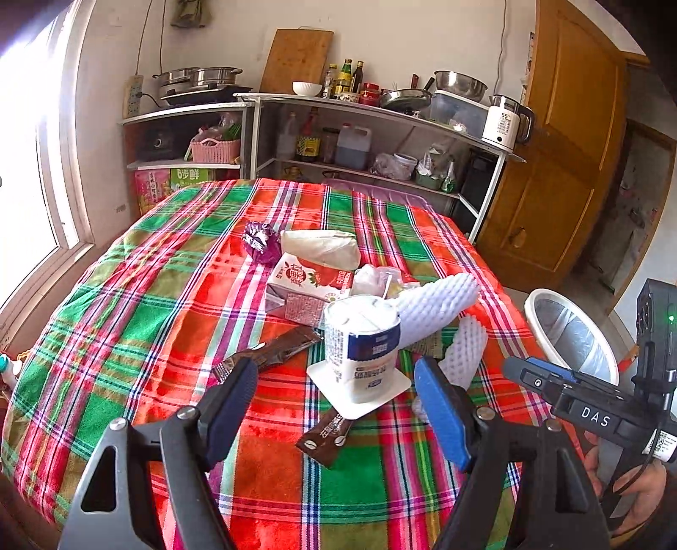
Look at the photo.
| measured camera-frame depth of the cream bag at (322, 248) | 10.9 in |
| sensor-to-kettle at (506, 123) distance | 27.1 in |
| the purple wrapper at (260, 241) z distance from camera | 10.1 in |
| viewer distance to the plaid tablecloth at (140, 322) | 7.6 in |
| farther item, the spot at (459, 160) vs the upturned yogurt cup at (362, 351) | The spot at (459, 160) |
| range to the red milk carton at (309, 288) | 8.8 in |
